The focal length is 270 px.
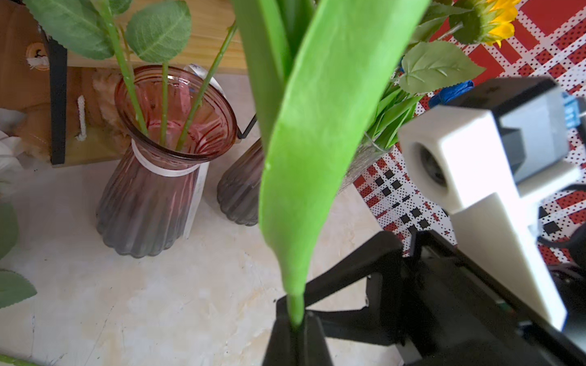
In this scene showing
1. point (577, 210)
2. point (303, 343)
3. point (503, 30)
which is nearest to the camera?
point (303, 343)

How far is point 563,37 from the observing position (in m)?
0.446

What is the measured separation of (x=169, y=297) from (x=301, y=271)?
1.102 ft

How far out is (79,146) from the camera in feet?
1.211

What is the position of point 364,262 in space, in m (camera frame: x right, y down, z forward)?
(0.039, 0.041, 0.152)

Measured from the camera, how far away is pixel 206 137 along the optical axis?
27.4 centimetres

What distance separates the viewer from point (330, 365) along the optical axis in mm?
72

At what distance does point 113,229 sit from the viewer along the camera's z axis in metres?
0.319

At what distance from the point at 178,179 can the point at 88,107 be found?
0.192m

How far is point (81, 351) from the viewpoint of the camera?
288 millimetres

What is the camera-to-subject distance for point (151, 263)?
0.363 m

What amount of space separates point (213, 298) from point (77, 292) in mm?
155

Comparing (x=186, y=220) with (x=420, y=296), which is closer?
(x=420, y=296)

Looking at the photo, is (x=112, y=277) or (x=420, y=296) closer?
(x=420, y=296)

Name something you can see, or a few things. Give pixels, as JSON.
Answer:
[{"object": "white band", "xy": [161, 170]}]

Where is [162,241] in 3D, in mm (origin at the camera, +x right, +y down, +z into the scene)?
(-158, 66, 335)

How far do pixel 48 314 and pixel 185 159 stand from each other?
0.767 feet

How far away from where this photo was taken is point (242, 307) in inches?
15.73
